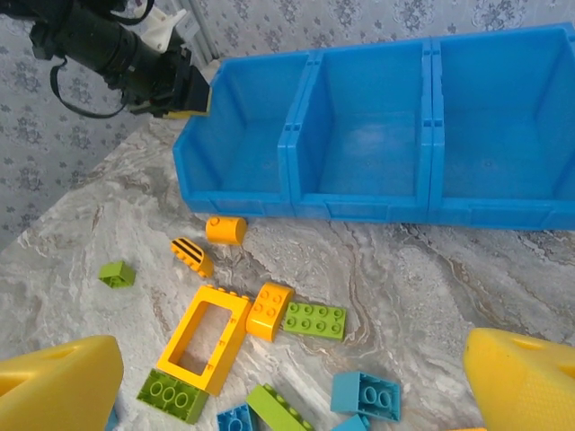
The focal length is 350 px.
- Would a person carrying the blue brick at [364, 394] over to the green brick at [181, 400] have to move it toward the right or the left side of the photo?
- Left.
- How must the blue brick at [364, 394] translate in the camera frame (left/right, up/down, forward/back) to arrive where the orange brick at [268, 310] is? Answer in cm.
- 8.7 centimetres left / 5.1 centimetres up / 7.9 centimetres forward.
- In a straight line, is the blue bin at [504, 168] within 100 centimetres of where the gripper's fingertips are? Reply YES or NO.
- YES.
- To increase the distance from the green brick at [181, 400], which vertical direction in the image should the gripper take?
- Up.
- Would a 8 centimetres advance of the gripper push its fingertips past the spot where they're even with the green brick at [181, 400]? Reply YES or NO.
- NO.
